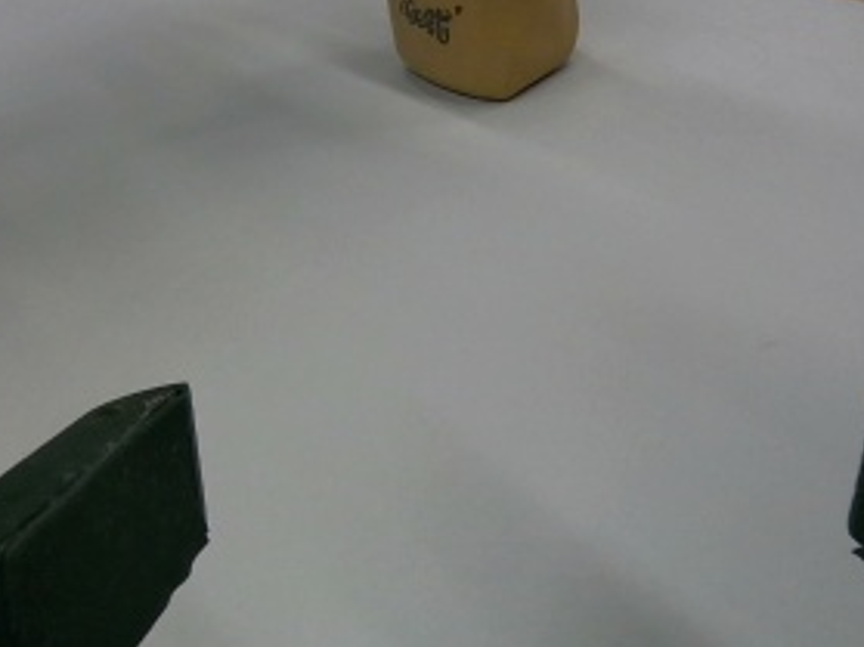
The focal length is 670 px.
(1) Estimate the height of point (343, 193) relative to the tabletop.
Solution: It's 0 centimetres up.
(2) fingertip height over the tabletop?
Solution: The tips are 5 centimetres up.
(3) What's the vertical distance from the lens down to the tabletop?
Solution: It's 15 centimetres up.
